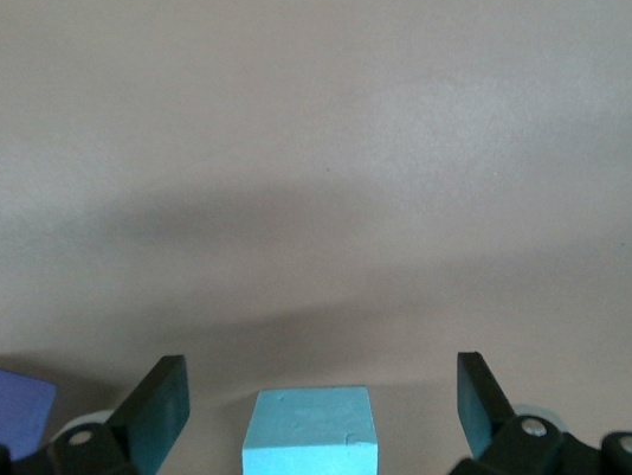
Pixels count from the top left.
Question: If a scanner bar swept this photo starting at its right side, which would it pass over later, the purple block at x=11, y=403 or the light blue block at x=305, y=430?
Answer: The purple block.

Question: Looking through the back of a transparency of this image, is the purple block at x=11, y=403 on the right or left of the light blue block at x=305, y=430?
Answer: Right.

